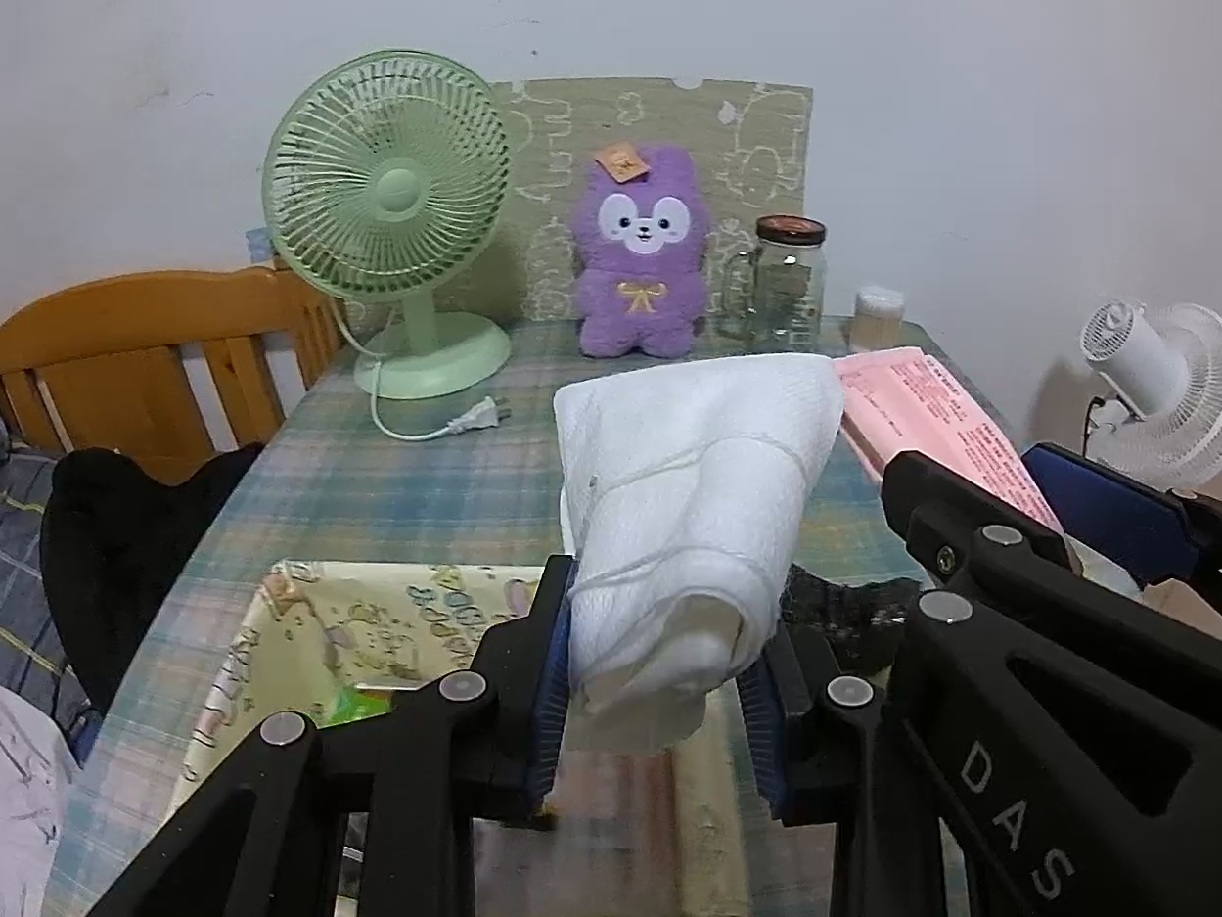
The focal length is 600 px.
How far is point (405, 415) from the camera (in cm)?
52.5
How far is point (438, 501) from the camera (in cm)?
42.7
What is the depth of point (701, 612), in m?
0.082
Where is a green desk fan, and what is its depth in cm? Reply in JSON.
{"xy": [384, 177], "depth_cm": 40.2}
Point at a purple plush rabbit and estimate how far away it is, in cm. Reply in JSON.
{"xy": [640, 235], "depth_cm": 57.4}
